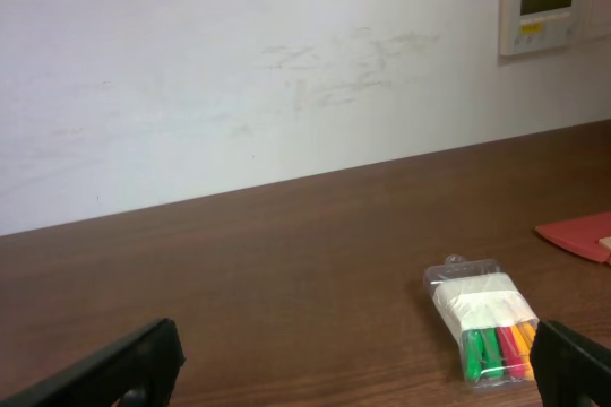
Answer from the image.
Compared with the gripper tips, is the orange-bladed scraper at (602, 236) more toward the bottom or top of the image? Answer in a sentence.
The orange-bladed scraper at (602, 236) is nearer the top of the image than the gripper tips.

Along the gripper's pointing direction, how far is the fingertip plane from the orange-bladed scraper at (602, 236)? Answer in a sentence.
Looking down the gripper's axis, the fingertips are behind the orange-bladed scraper at (602, 236) by 0.25 m.

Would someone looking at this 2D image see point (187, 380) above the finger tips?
No.

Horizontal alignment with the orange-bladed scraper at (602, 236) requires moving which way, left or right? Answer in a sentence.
For alignment with the orange-bladed scraper at (602, 236), the direction of travel is right.

